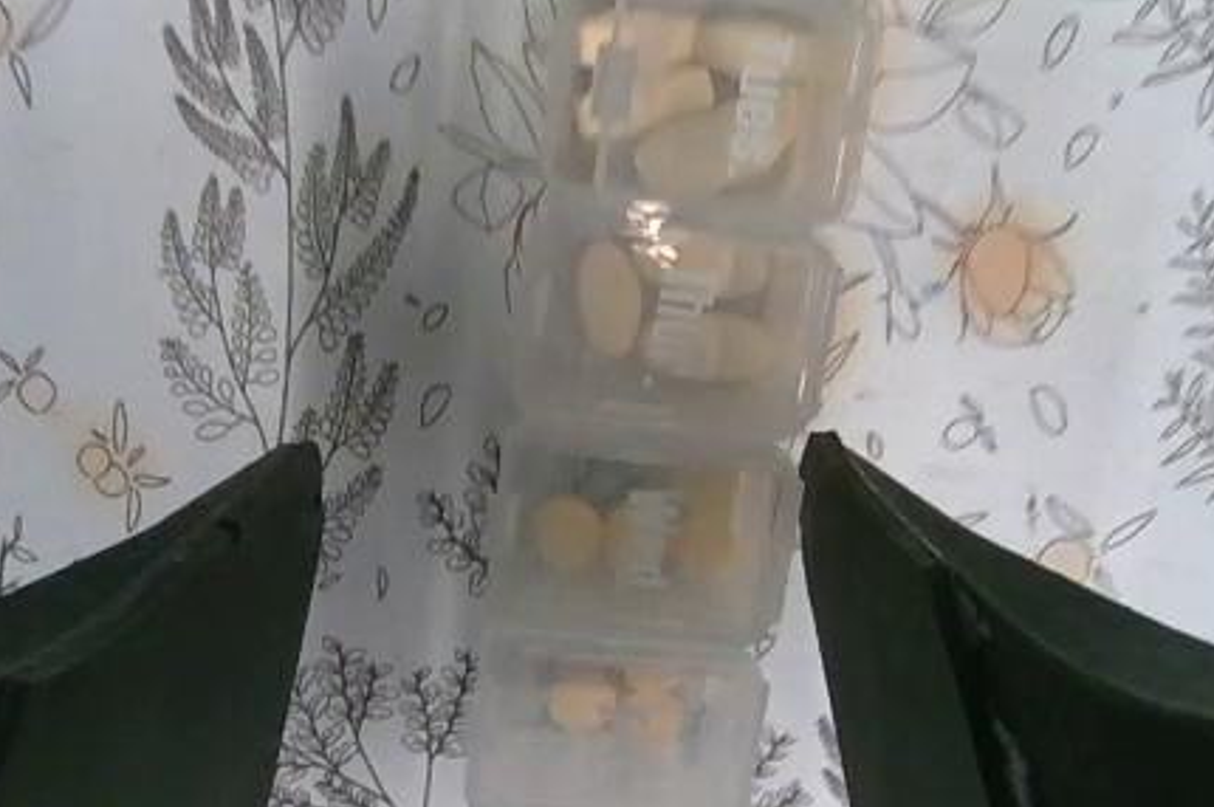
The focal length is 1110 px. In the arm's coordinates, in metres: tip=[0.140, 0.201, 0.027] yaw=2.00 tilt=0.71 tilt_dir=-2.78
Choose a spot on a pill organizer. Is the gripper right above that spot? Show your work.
Pill organizer: at (630, 735)
Where the gripper would land: (557, 447)
Gap right in the image ~ 0.011 m
Gap up in the image ~ -0.045 m
Image right, in the arm's axes = (cos(yaw), sin(yaw)) = (cos(2.00), sin(2.00)) = (-0.416, 0.909)
Image up, in the arm's axes = (-sin(yaw), cos(yaw)) = (-0.909, -0.416)
Move = gap right * image right + gap up * image up = 0.011 * (-0.416, 0.909) + (-0.045) * (-0.909, -0.416) = (0.036, 0.029) m
New position = tip + move = (0.140, 0.201) + (0.036, 0.029) = (0.176, 0.230) m
Length of the move = sqrt(0.036**2 + 0.029**2) = 0.046 m
Lined up (within 0.02 m)? 0.046 >= 0.02, so no
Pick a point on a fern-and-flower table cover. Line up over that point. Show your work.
Fern-and-flower table cover: at (1156, 241)
Where the gripper would land: (557, 447)
Gap right in the image ~ 0.089 m
Gap up in the image ~ 0.029 m
Image right, in the arm's axes = (cos(yaw), sin(yaw)) = (cos(2.00), sin(2.00)) = (-0.416, 0.909)
Image up, in the arm's axes = (-sin(yaw), cos(yaw)) = (-0.909, -0.416)
Move = gap right * image right + gap up * image up = 0.089 * (-0.416, 0.909) + 0.029 * (-0.909, -0.416) = (-0.063, 0.069) m
New position = tip + move = (0.140, 0.201) + (-0.063, 0.069) = (0.077, 0.270) m
Length of the move = sqrt((-0.063)**2 + 0.069**2) = 0.093 m
Lined up already (within 0.02 m)? 0.093 >= 0.02, so no
